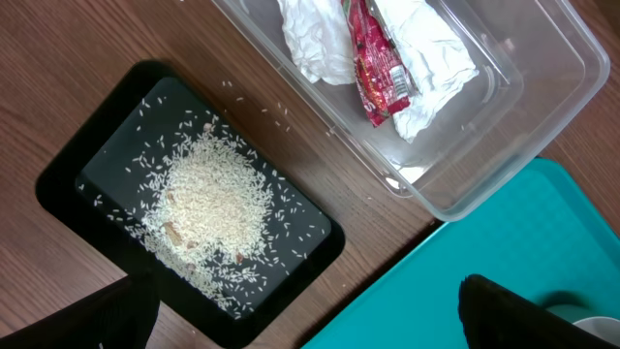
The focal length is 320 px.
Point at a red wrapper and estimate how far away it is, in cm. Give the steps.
Location: (384, 82)
Edge pixels: (355, 64), (396, 52)
Size in the image = √((396 - 355)² + (64 - 52)²) = 43 px
True size ≈ 4.2 cm
Depth = focal length × true size / size in the image = 320 × 4.2 / 43 = 31.3 cm
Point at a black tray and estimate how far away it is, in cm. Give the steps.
Location: (151, 101)
Edge pixels: (88, 120), (290, 303)
Size in the image = √((290 - 88)² + (303 - 120)²) = 273 px
True size ≈ 29.2 cm
Depth = focal length × true size / size in the image = 320 × 29.2 / 273 = 34.2 cm
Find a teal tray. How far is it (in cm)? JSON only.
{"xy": [535, 240], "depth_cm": 38.3}
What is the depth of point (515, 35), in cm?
30.6
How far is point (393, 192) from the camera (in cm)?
36.5
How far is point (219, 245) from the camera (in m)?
0.359
